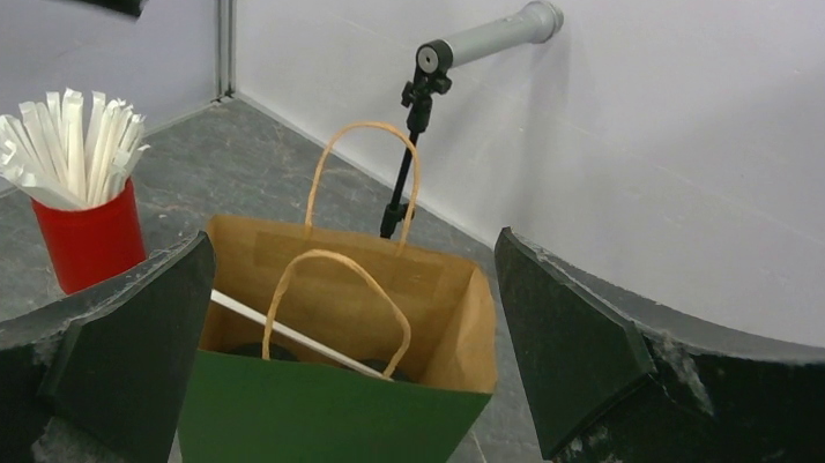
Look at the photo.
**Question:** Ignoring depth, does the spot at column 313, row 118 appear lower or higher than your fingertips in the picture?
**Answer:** The spot at column 313, row 118 is higher in the picture.

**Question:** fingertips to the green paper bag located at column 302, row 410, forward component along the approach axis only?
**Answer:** Estimated 1.5 cm.

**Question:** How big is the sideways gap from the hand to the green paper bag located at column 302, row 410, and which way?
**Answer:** Approximately 3.7 cm to the left.

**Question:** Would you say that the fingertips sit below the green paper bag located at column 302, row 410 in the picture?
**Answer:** No.

